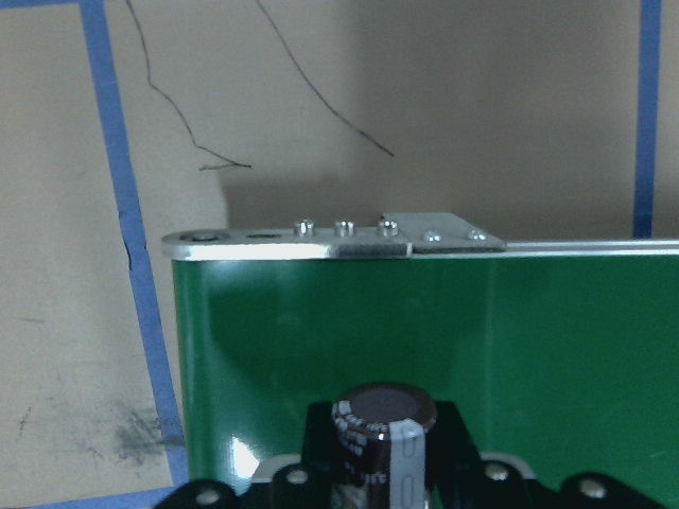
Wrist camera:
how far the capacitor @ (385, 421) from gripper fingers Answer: 42 millimetres
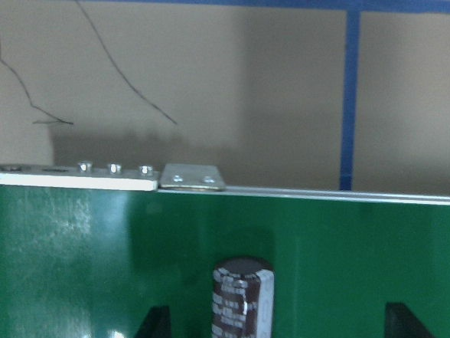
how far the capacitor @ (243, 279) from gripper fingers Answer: 24 millimetres
